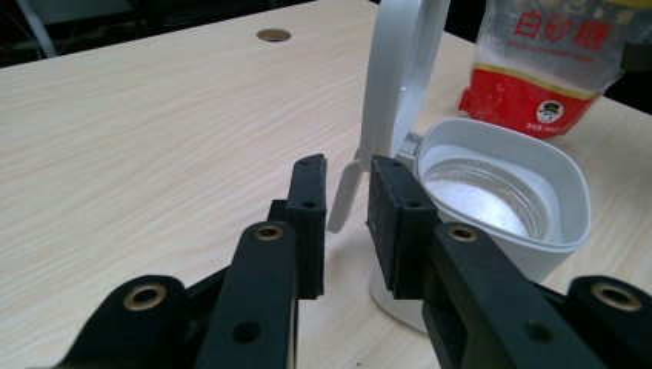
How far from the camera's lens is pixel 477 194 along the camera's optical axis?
0.576ft

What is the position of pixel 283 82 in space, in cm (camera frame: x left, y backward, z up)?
(5.0, -39.0, 12.0)

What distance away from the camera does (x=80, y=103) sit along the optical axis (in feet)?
1.084

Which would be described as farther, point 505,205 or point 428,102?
point 428,102

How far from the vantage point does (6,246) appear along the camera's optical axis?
0.712 feet

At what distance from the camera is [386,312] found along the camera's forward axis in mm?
208

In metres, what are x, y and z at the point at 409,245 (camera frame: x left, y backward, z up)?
(-0.021, -0.083, -0.015)

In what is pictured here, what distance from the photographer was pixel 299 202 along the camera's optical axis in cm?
8.3

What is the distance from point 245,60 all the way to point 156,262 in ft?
0.949

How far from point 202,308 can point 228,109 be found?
0.996 ft

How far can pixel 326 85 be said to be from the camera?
1.296 feet

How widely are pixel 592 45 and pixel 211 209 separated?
0.345 metres

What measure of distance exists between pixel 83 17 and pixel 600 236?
1.749 metres

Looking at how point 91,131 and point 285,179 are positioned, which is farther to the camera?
point 91,131

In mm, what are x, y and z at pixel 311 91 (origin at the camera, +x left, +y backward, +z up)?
(17, -381, 107)

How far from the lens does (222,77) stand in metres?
0.387

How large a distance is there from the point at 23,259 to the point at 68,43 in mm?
1751

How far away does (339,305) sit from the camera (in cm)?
20.9

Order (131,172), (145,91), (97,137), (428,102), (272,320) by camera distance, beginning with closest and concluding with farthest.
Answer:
1. (272,320)
2. (131,172)
3. (97,137)
4. (145,91)
5. (428,102)

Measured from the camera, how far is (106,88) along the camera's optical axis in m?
0.352

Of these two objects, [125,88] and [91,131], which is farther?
[125,88]

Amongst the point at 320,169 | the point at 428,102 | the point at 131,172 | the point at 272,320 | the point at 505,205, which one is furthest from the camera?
the point at 428,102

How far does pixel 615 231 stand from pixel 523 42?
0.178m
